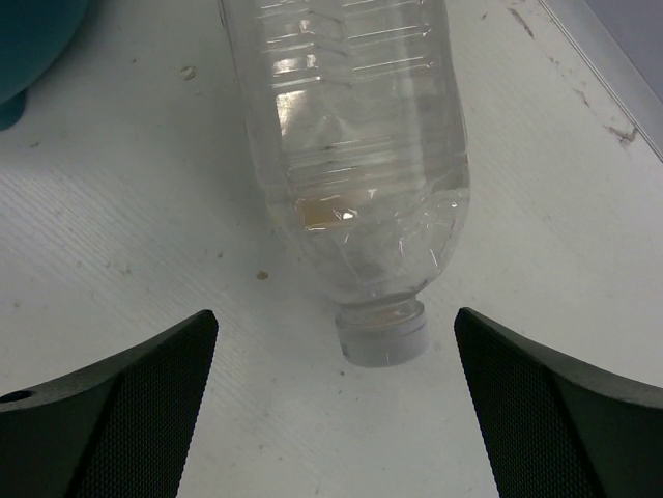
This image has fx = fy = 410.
**Question:** Straight-line distance, gripper fingertips to the raised rail at pixel (606,67)? Reply in plain English.
**Answer:** Approximately 0.204 m.

